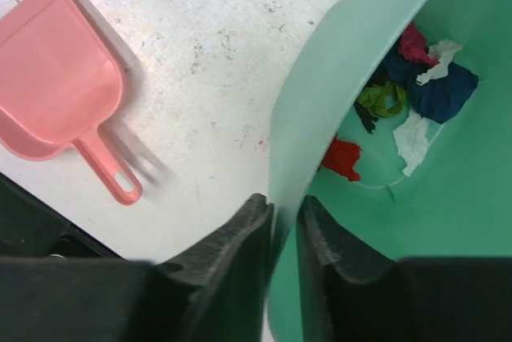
For alignment with the dustpan handle, would you move the gripper left or right?

Left

Am I to the right of the pink dustpan, meaning I should slide left? Return a boolean.

True

